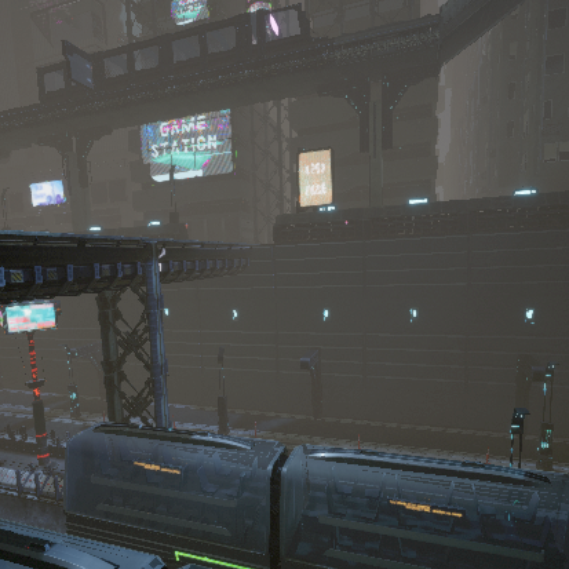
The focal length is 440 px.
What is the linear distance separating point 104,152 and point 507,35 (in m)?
40.4

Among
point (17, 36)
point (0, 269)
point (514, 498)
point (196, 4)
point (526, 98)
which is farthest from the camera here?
point (17, 36)

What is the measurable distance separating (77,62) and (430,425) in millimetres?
35371

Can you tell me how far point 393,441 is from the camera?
26404 millimetres

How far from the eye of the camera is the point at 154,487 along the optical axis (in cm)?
1416

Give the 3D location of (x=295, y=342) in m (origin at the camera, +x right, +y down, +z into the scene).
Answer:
(0.64, 4.11, 30.68)

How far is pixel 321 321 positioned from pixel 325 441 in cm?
797

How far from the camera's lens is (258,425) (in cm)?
2906

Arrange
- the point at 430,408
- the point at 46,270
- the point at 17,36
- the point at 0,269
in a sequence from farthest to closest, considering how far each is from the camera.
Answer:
the point at 17,36, the point at 430,408, the point at 46,270, the point at 0,269

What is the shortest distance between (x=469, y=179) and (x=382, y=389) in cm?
3877

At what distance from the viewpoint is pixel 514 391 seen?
27.4 meters

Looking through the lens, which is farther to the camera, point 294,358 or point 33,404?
point 294,358

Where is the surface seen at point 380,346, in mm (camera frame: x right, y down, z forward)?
(6108, 4132, 29276)

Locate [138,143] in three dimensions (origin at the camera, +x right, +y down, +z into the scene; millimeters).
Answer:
(-15051, -14193, 44795)

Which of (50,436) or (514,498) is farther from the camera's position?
(50,436)

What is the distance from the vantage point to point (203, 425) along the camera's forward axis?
2907 centimetres

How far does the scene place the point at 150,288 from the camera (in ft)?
61.1

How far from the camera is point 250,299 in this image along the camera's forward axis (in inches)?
1243

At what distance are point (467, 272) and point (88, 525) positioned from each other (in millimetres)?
24002

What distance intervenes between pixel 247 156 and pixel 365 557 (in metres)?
38.6

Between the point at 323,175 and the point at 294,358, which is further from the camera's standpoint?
the point at 323,175

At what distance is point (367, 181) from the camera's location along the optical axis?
39.3 meters

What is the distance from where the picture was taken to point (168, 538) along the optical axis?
13835 mm
